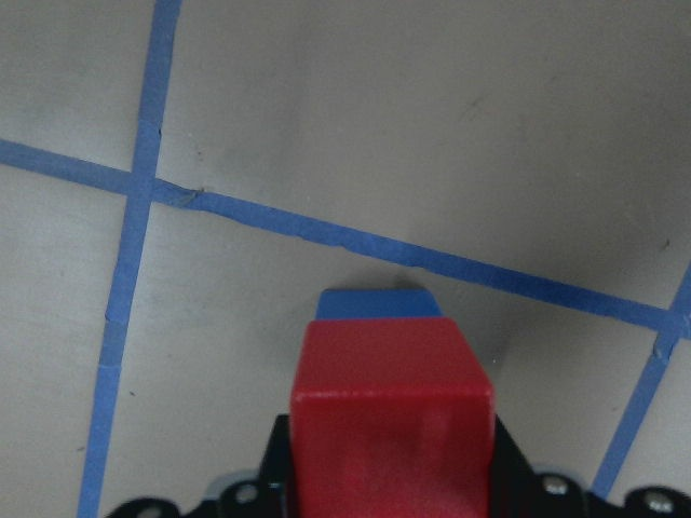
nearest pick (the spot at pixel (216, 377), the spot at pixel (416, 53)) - The spot at pixel (416, 53)
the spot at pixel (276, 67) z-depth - 19.7 centimeters
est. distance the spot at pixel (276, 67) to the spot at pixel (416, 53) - 5.5 centimeters
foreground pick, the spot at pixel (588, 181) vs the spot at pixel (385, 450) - The spot at pixel (385, 450)
